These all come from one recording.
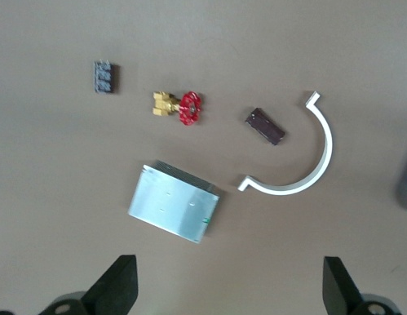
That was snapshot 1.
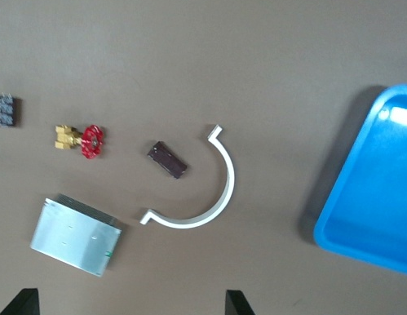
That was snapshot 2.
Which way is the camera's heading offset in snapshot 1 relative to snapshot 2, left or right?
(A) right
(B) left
B
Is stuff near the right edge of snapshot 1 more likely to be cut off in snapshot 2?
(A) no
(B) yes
A
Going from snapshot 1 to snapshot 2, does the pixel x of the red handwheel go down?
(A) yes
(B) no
A
